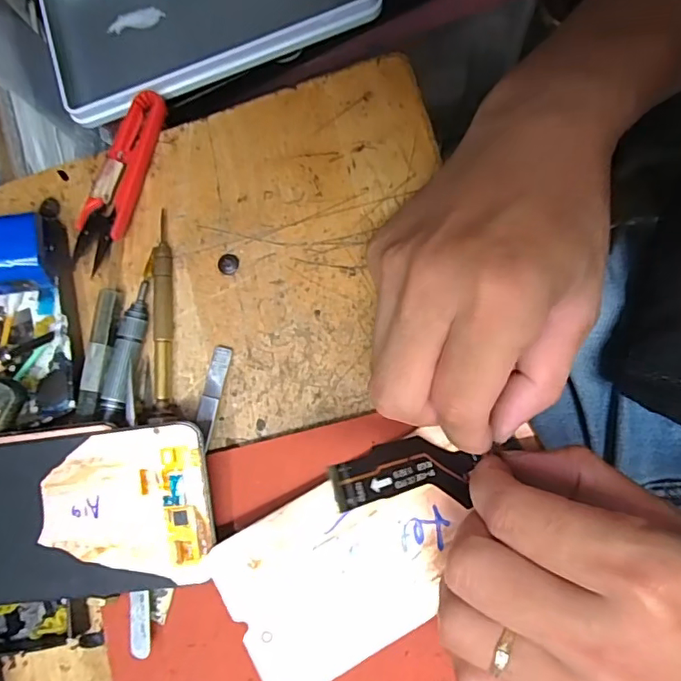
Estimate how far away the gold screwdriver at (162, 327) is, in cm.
26.9
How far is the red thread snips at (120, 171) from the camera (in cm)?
28.0
